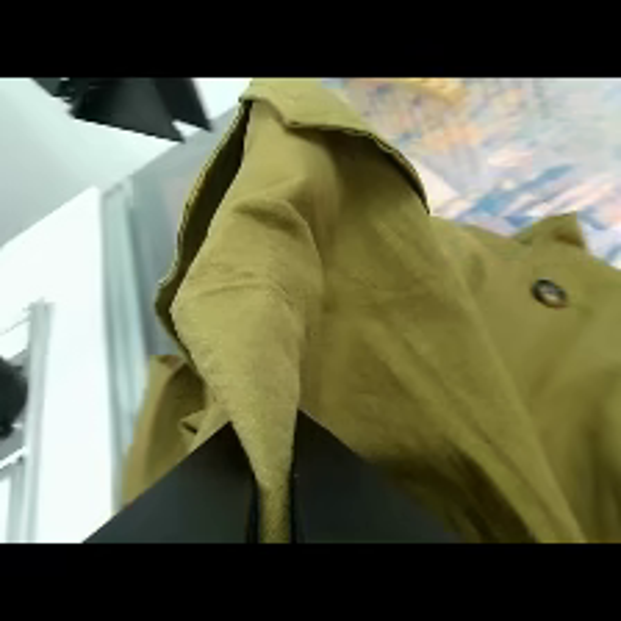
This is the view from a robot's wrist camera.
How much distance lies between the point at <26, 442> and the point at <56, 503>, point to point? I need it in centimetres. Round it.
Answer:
My estimate is 10 centimetres.
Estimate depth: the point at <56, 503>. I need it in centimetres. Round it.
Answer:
57 centimetres from the camera.
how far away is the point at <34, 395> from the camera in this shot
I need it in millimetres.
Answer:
That's 688 millimetres.
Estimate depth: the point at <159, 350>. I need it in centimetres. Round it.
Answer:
Close to 67 centimetres.
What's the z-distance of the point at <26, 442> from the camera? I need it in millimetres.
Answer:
Somewhere near 637 millimetres.
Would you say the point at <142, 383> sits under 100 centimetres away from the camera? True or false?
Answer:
true
